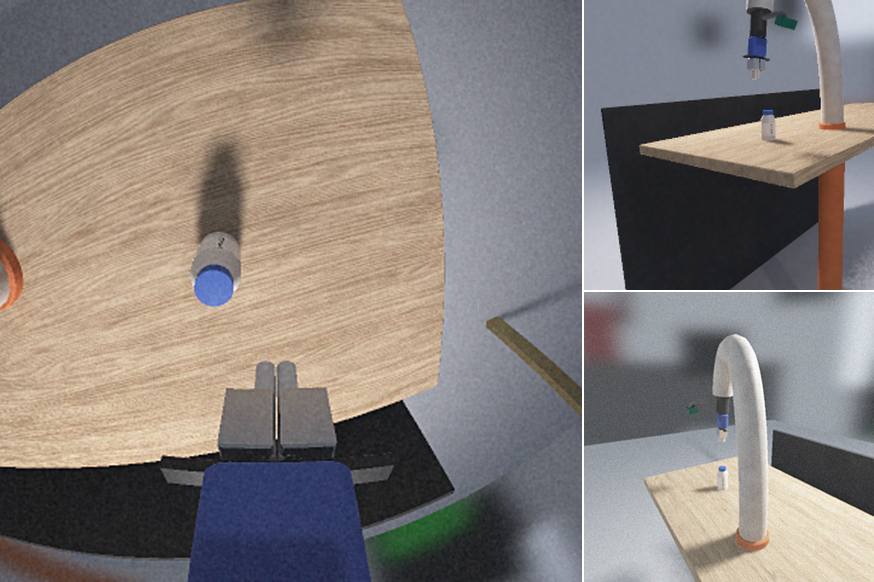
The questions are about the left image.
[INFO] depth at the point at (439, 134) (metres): 1.184
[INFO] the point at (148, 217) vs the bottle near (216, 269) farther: point at (148, 217)
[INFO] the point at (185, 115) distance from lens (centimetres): 24.3
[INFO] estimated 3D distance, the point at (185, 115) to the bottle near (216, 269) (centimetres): 15.2
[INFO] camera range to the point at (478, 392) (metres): 2.050
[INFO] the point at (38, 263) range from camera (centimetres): 26.8
